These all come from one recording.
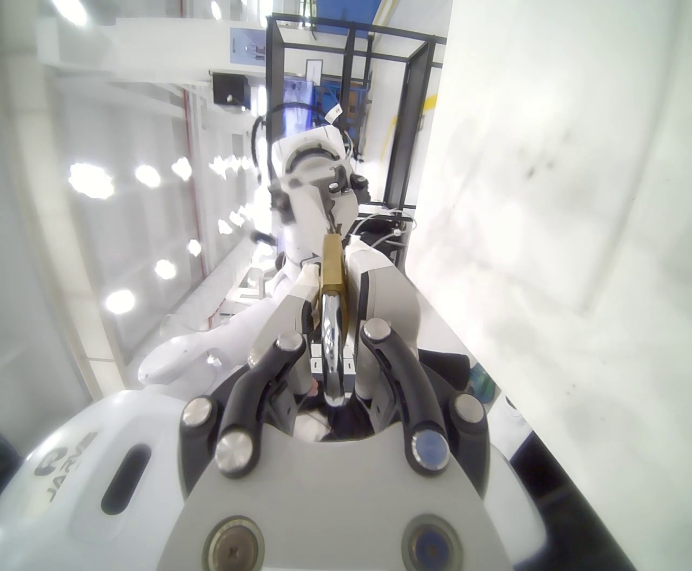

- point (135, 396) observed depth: 0.33 metres.
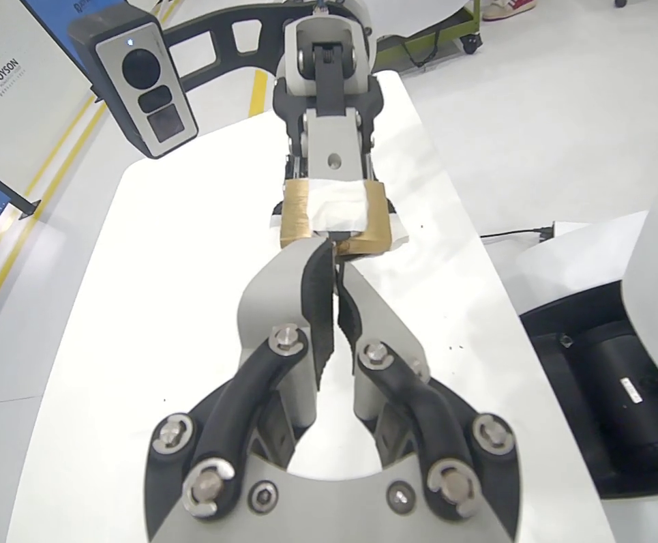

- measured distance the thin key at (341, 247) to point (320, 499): 0.09 metres.
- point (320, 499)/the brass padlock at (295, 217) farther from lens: The brass padlock at (295, 217).
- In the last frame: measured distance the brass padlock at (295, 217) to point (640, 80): 1.84 metres.
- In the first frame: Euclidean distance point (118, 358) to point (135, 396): 4.65 metres.
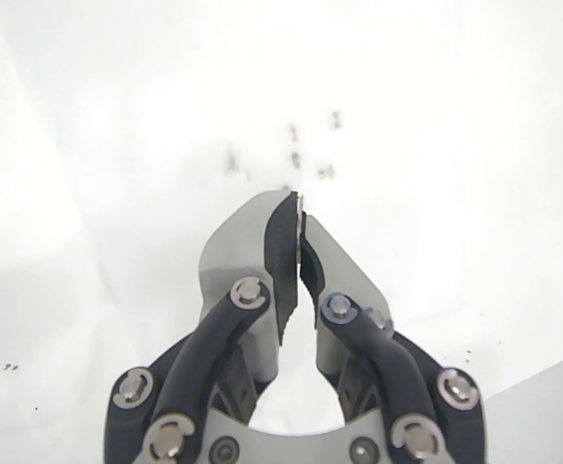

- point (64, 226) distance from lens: 0.15 metres.
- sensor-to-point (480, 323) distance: 0.25 metres.
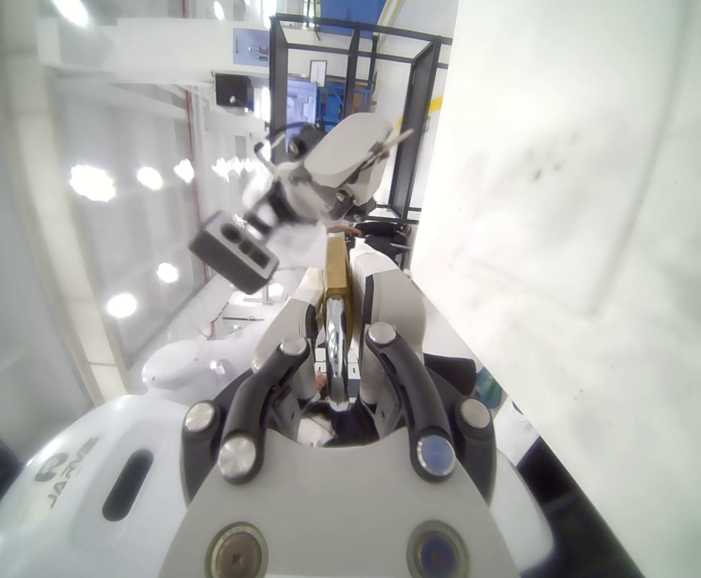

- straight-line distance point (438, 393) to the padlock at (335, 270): 0.06 metres.
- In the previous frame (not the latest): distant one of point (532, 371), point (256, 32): Point (532, 371).
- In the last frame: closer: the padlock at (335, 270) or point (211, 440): Point (211, 440).
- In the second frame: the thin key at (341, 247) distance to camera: 0.13 metres.
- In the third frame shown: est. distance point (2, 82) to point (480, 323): 0.32 metres.
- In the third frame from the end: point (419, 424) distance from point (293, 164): 0.15 metres.
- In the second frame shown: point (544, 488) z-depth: 0.23 metres.
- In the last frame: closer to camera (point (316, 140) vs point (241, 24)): Point (316, 140).
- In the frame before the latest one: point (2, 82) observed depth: 0.13 metres.
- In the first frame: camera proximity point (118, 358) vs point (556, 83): Point (556, 83).
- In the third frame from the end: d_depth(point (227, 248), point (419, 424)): 0.40 metres.
